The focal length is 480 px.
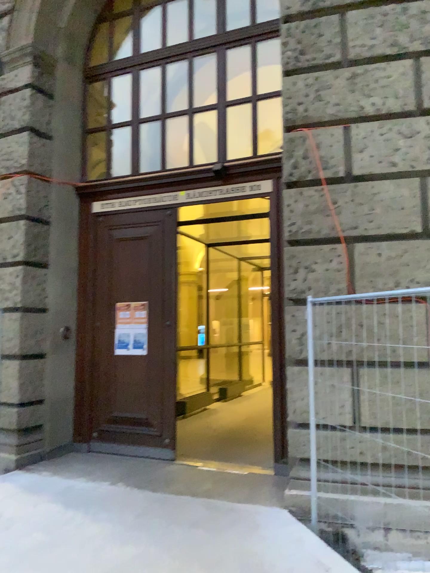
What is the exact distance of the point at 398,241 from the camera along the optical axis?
3.83 metres

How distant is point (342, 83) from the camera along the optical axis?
13.4 feet

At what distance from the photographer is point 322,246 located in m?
3.98

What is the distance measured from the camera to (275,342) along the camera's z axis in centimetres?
399

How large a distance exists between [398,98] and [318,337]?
210 cm

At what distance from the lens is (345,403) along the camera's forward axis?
369 cm

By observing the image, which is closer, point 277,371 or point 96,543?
point 96,543

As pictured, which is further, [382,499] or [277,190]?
[277,190]

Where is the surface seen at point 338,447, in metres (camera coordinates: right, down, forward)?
(0.96, 1.30, 3.70)

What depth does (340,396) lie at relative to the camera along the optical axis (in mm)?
3707

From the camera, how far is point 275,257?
4.04m

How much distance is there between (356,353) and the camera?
11.5 feet

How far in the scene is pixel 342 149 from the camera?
4.01 metres

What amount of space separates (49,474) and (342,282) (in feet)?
10.9

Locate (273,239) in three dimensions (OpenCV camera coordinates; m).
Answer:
(0.51, -0.35, 4.07)

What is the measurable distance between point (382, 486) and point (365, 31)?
370 centimetres

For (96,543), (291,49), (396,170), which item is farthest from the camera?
(291,49)

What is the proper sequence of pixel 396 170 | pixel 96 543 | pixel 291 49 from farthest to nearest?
pixel 291 49 > pixel 396 170 > pixel 96 543

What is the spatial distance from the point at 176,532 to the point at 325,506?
110cm

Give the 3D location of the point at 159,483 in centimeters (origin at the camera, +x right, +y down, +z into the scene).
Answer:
(-51, 187, 438)

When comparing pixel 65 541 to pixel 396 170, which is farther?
pixel 396 170

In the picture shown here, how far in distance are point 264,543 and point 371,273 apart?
2.16 metres

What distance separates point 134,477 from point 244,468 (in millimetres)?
1077
